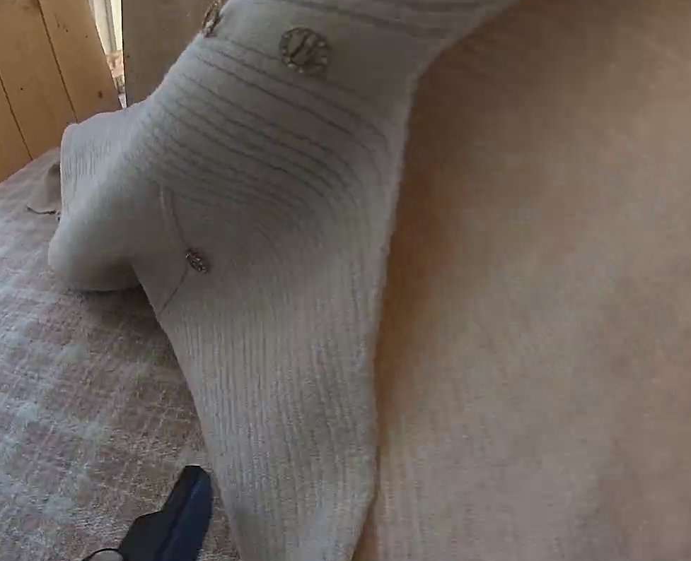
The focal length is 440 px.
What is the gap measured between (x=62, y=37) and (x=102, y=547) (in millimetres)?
611

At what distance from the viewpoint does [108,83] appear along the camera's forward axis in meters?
0.526

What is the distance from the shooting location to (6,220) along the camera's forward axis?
0.961 feet

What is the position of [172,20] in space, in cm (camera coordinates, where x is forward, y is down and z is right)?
(48.7, -36.9, -22.2)

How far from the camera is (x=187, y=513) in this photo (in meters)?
0.074

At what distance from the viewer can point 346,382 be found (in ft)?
0.318

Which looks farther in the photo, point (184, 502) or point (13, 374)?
point (13, 374)

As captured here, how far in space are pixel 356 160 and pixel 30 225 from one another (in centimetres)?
30.7

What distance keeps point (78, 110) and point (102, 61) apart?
95 millimetres

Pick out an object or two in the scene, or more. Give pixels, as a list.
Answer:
- cream ribbed cardigan [564,270]

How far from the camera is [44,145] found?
43.6cm

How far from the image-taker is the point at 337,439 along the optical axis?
3.71 inches

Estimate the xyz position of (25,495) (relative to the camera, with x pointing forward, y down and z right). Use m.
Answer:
(0.123, 0.081, -0.128)

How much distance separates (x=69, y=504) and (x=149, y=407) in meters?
0.055

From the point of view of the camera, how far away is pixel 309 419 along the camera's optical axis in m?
0.099

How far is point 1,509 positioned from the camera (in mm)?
116

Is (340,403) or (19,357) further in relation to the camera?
(19,357)

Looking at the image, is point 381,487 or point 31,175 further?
point 31,175
